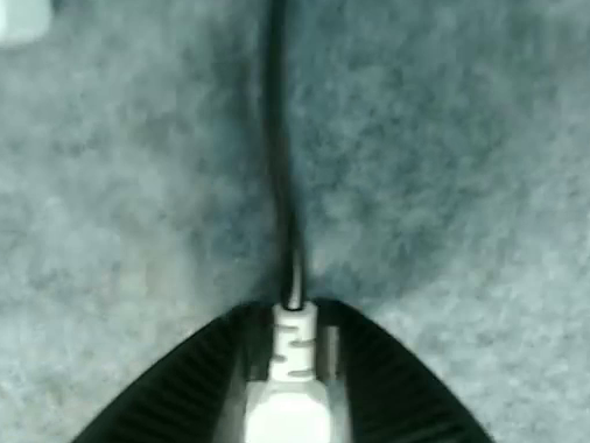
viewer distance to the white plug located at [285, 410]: 0.12 m
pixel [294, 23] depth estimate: 0.10 m
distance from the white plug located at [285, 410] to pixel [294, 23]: 0.08 m
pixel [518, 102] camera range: 0.11 m
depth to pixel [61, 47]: 0.10 m
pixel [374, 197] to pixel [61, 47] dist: 0.07 m
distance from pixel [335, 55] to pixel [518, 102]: 0.04 m
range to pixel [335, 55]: 0.10 m
